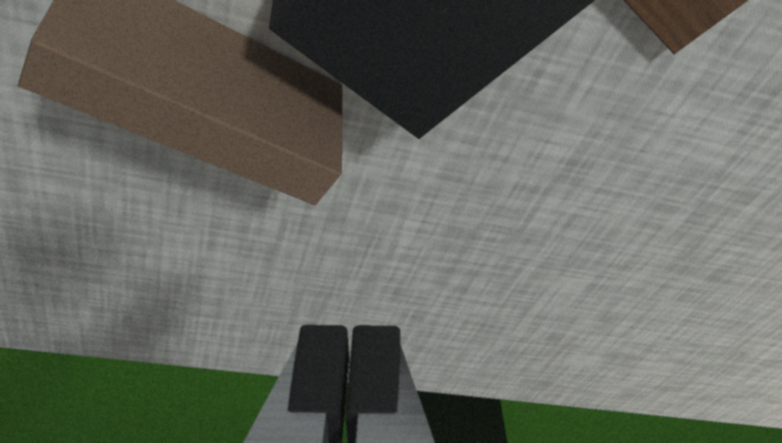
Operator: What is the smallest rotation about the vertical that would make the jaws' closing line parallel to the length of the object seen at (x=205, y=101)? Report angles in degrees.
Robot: 34
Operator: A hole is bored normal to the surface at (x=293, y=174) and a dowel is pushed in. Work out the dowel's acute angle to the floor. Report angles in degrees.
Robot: 90
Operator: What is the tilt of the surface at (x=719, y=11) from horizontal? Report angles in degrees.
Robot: 0
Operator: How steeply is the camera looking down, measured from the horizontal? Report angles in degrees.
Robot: 42
